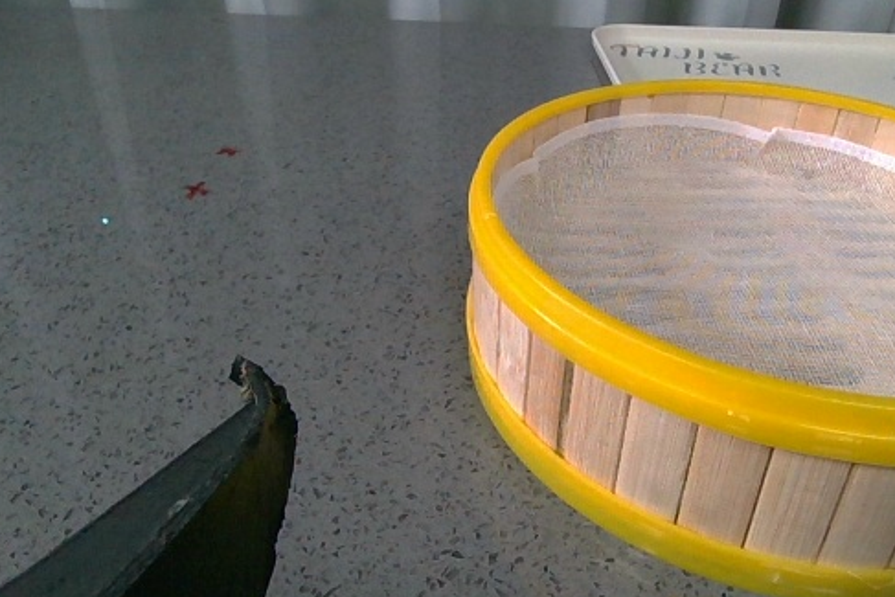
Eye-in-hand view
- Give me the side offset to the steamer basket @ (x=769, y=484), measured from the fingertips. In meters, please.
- 0.049 meters right
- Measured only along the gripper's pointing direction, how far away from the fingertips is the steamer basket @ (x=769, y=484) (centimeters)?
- 4.8 centimeters
